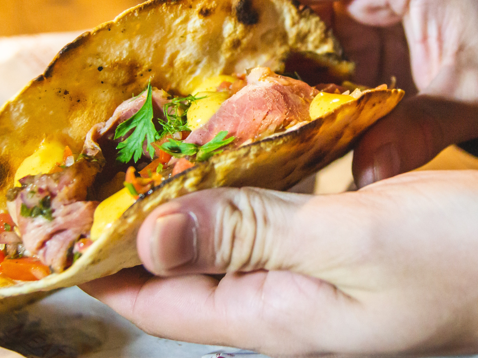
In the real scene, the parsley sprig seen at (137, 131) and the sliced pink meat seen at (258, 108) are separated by 4.3 centimeters, point to point.
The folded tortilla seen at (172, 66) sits 32.6 centimeters from the camera.
